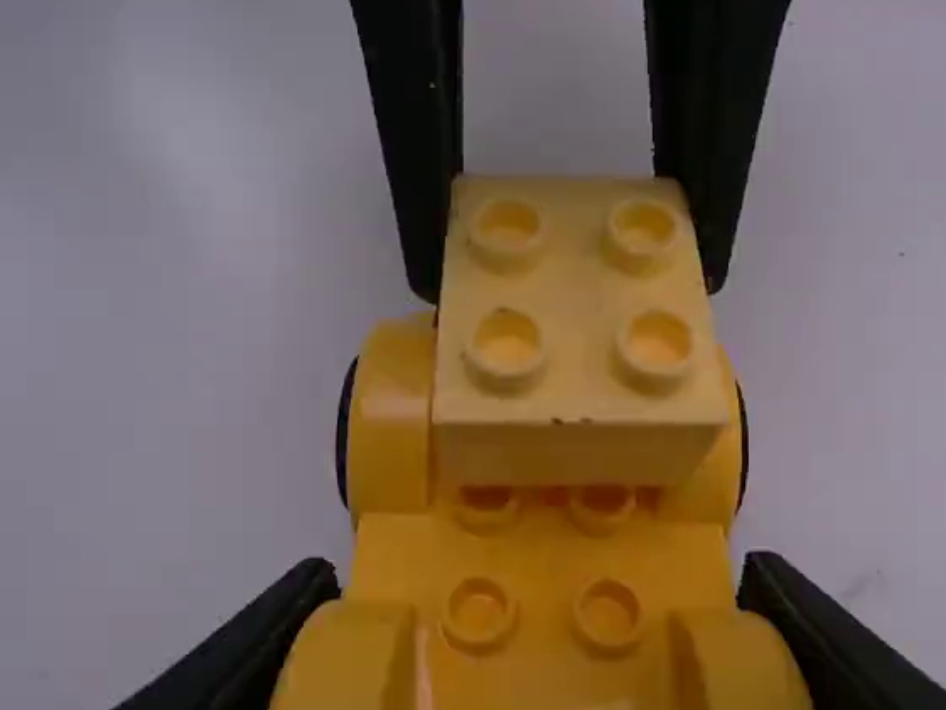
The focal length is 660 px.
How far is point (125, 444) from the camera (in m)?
0.124
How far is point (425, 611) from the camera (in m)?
0.084
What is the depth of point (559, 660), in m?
0.081
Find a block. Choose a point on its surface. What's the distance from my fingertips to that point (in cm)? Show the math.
Where the fingertips would meet: pixel (546, 594), depth ≈ 9.5 cm
Block: pixel (579, 376), depth ≈ 7.7 cm
Ahead = object depth - fingertip depth = 7.7 - 9.5 = -1.8 cm
Right of the fingertips ≈ 0.4 cm
Down from the fingertips ≈ -3.2 cm
Total distance = sqrt(ahead^2 + right^2 + down^2) = sqrt((-1.8)^2 + 0.4^2 + (-3.2)^2) = 3.7 cm
